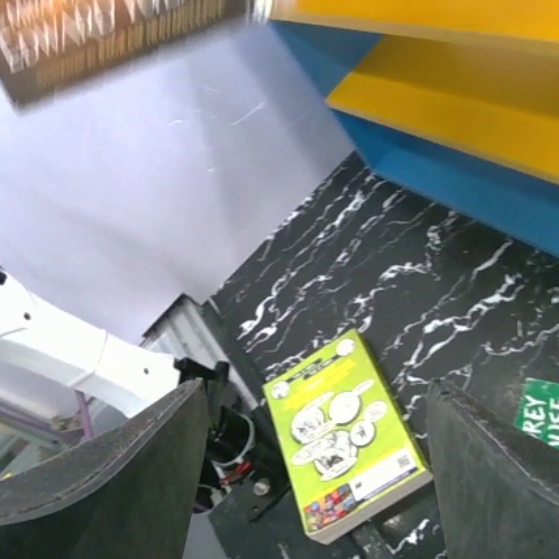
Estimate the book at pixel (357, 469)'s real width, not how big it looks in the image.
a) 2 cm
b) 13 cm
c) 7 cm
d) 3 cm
b
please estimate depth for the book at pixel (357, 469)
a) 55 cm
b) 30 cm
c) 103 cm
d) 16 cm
a
